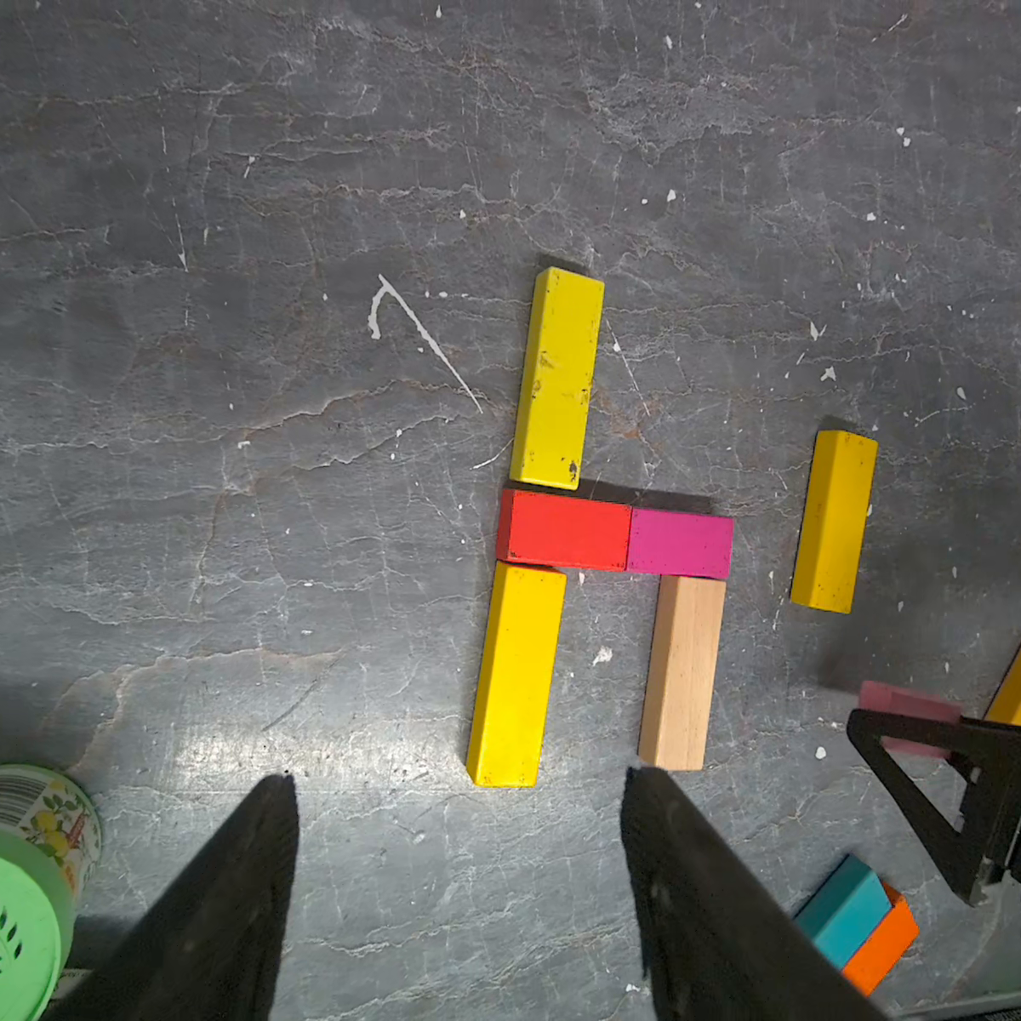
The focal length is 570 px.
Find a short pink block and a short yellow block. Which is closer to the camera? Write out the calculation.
Short pink block: pixel (676, 544), depth: about 27.1 cm
Short yellow block: pixel (841, 470), depth: about 30.5 cm
Compare the depths: 27.1 < 30.5
Closer to the camera: short pink block
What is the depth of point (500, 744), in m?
0.248
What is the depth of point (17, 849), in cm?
16.6
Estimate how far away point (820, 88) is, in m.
0.311
